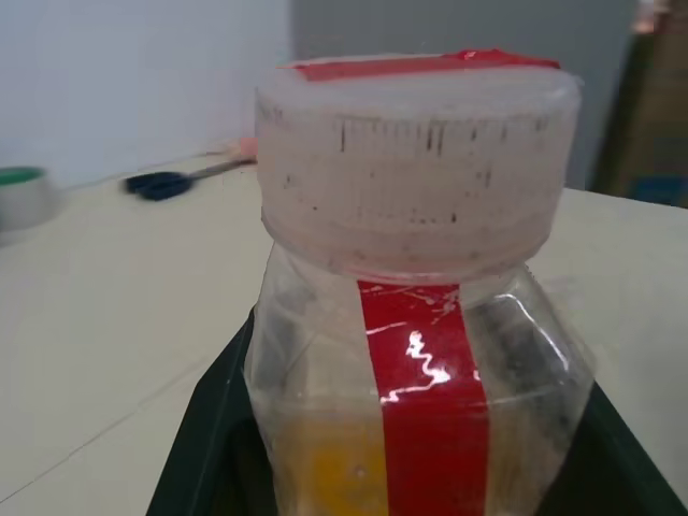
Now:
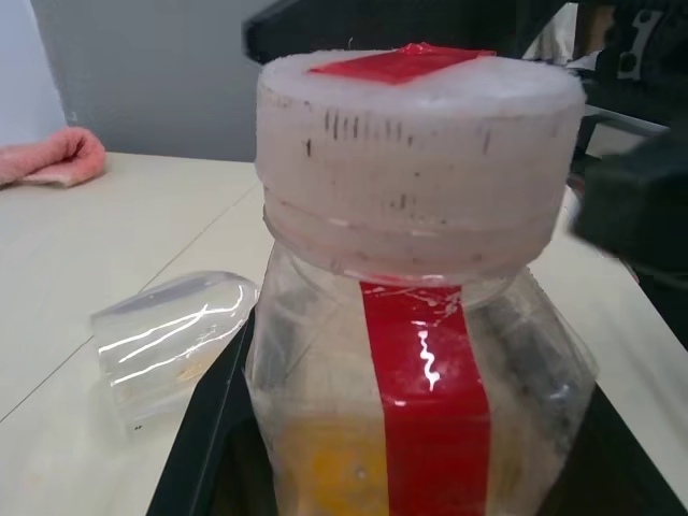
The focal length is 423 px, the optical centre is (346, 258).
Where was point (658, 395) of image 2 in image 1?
out of view
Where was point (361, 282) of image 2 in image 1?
moved
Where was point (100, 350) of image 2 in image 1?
hidden
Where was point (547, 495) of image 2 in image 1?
on the gripper
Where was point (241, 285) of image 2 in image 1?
hidden
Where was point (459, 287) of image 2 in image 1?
moved
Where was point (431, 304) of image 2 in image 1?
moved
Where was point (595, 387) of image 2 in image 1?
on the gripper
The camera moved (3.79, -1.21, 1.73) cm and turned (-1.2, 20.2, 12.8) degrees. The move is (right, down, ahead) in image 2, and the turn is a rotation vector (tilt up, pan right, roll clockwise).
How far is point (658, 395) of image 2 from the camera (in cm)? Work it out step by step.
In image 1: out of view, so can't triangulate
Depth by eye ≈ 26.1 cm
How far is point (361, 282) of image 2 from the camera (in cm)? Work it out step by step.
In image 1: it moved, so can't triangulate
Depth by eye ≈ 6.0 cm
